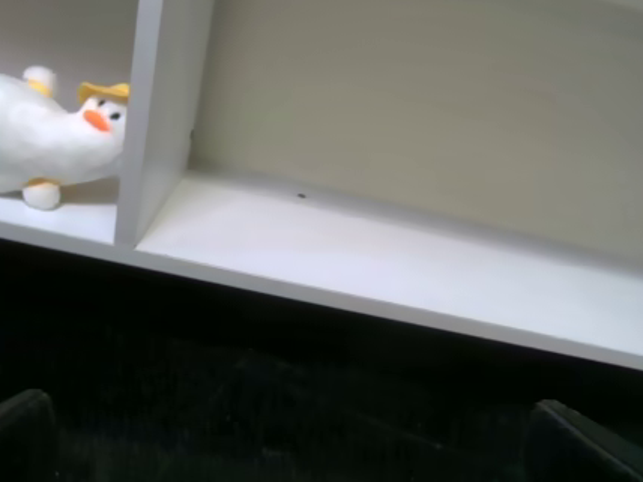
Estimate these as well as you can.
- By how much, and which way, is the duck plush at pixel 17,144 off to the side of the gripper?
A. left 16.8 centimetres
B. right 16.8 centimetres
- A
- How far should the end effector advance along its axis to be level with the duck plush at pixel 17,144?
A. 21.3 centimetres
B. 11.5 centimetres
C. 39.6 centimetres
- A
